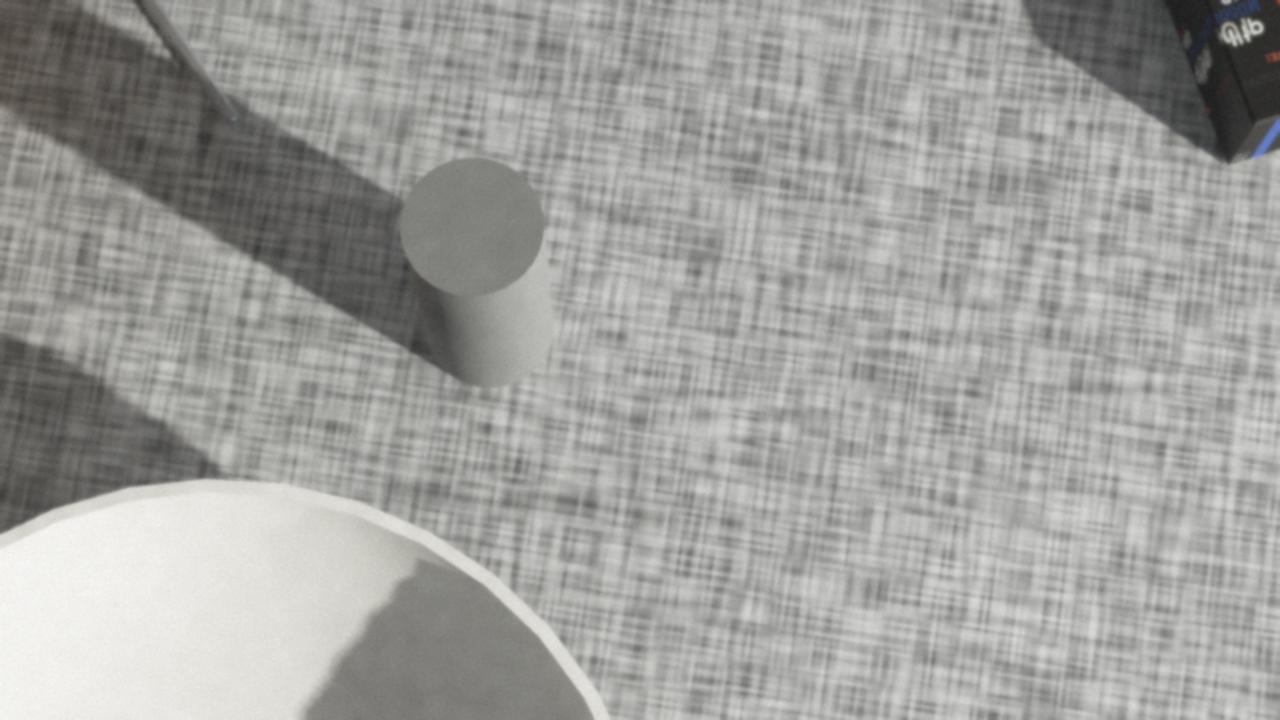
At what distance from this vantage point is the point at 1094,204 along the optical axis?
72.0cm

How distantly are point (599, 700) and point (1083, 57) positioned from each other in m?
0.21

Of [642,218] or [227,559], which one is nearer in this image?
[227,559]

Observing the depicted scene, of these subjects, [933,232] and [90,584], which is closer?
[90,584]

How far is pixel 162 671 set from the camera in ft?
2.24

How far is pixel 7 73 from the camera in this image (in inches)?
28.61

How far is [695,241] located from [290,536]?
126mm

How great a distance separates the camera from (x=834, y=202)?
0.72 m

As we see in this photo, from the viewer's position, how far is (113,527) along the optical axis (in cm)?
65.7

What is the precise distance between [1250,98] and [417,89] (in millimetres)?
200

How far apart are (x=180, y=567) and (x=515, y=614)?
82 millimetres

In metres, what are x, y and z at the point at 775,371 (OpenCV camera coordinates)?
(0.032, 0.003, 0.710)

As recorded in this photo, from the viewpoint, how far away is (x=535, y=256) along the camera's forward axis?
627 mm

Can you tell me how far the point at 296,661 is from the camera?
2.237ft

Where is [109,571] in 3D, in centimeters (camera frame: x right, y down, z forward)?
(-11.9, 4.8, 66.7)

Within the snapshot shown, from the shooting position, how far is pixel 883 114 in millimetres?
726
